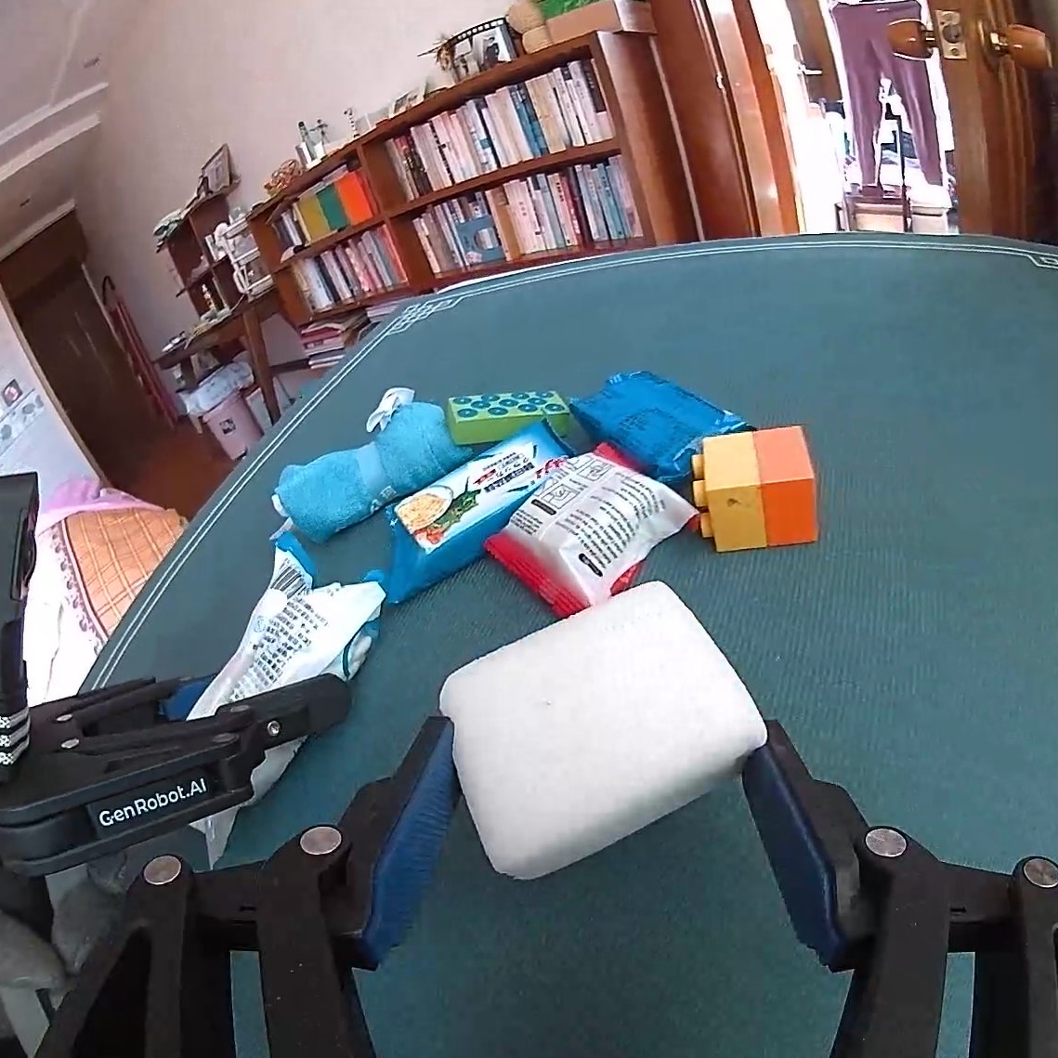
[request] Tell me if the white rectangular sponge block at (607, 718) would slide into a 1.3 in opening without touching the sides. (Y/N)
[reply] N.
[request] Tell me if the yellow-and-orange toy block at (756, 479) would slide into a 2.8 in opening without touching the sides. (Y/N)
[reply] Y.
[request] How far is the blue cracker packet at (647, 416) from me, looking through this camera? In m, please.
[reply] 0.246 m.
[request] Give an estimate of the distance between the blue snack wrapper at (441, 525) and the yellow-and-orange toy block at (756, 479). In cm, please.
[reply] Somewhere around 13.1 cm.
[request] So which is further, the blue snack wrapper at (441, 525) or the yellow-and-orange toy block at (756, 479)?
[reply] My answer is the blue snack wrapper.
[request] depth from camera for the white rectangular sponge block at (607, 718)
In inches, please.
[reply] 4.2 in.
